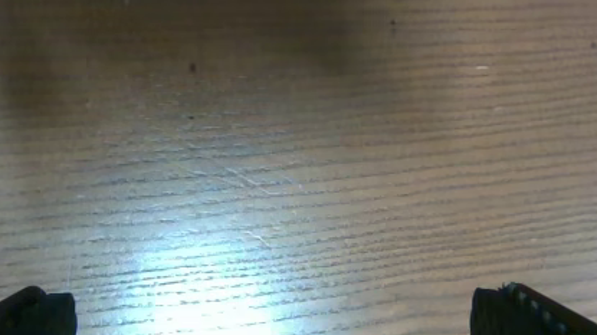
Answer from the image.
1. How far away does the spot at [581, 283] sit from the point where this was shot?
I'd say 209 millimeters.
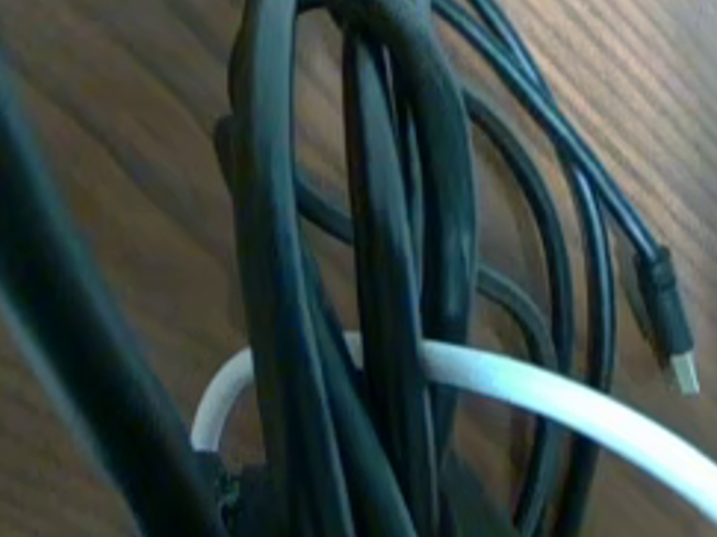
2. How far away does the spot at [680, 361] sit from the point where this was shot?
I'd say 230 millimeters.
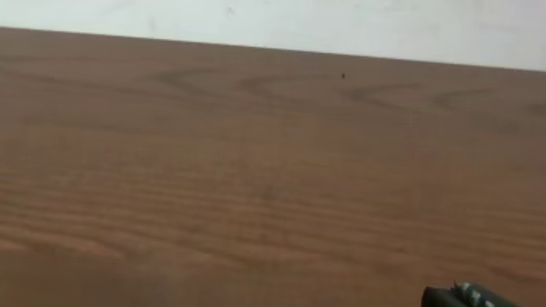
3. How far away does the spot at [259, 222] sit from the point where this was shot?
I'd say 359 millimeters.
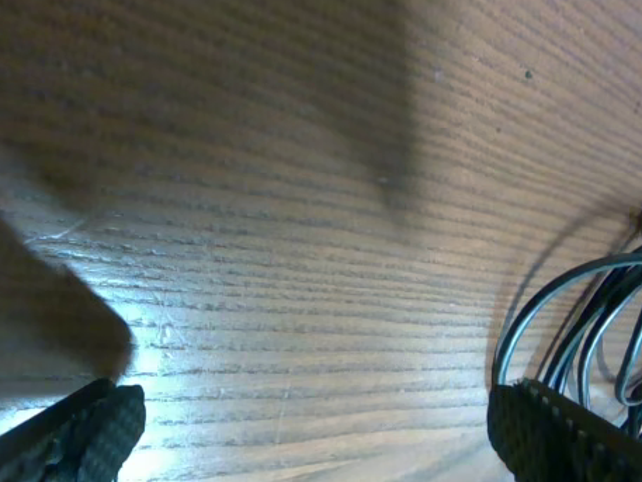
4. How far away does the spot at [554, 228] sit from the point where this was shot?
I'd say 168 millimeters.
